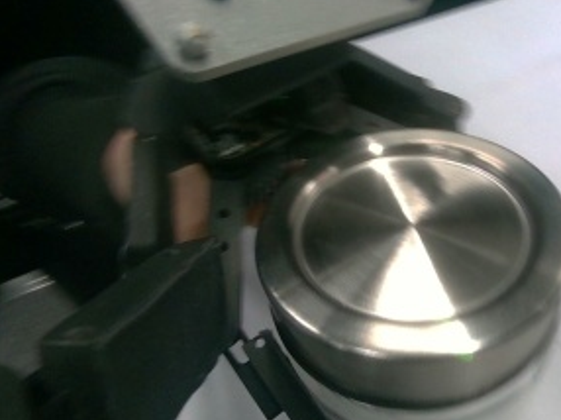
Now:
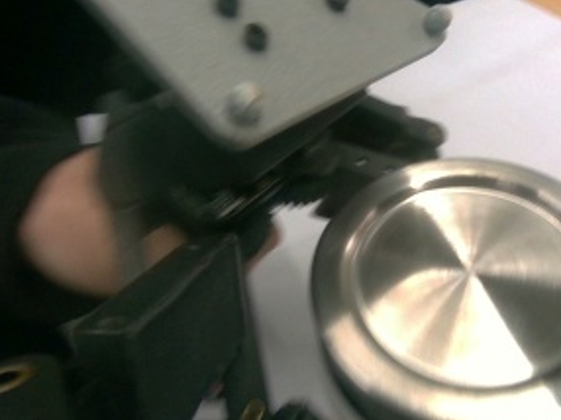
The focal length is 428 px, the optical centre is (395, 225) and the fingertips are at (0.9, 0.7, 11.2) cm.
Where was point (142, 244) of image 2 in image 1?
[168, 177]
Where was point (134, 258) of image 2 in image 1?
[157, 187]
